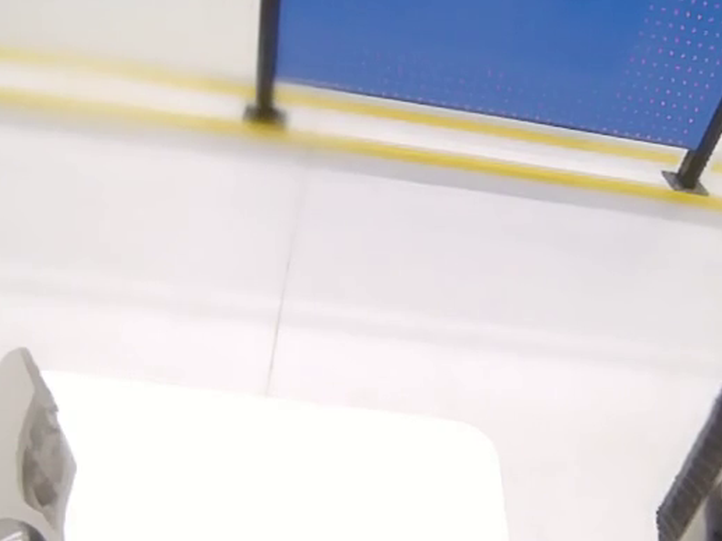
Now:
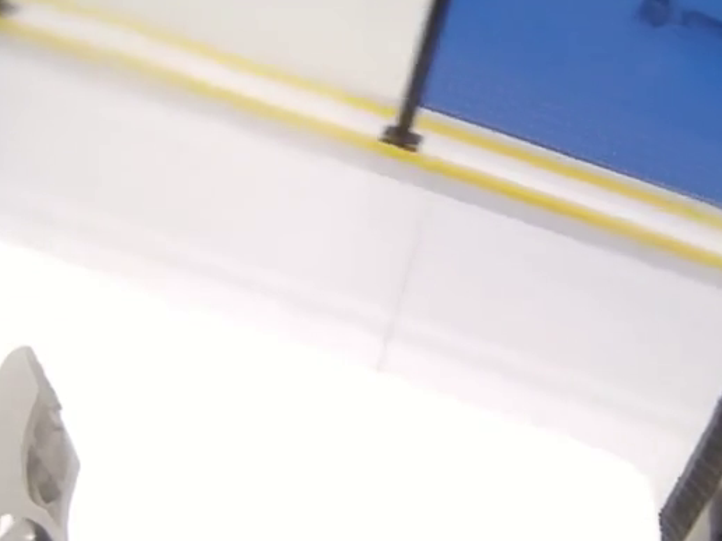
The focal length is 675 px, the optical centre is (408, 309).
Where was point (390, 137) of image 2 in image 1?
[252, 117]
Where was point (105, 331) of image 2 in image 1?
out of view
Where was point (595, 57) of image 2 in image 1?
[443, 3]
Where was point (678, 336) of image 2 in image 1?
[570, 266]
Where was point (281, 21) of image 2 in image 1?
[114, 17]
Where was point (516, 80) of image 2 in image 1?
[369, 38]
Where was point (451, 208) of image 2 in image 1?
[328, 180]
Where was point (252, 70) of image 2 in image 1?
[96, 73]
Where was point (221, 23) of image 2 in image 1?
[51, 28]
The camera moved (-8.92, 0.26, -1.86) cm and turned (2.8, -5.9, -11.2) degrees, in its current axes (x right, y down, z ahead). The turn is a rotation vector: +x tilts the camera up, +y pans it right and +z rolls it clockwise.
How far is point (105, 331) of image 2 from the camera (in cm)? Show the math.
Same point in image 1: out of view, so can't triangulate
Estimated depth ≈ 48.3 cm
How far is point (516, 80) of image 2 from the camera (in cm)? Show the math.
Same point in image 1: (369, 38)
Lens distortion: small
Without the rotation = (369, 38) rotated by (-2.8, 5.9, 11.2) degrees = (488, 79)
Disparity in x = 488 - 516 = -28 px
Pixels from centre = 488 - 408 = 80 px
Depth = (focal length * move right - pixels from centre * move ahead) / disparity = (675 * (-8.92) - 80 * (-1.86)) / (-28) = (-6021 - (-148.8)) / (-28) = -5872.2 / (-28) = 209.7 cm
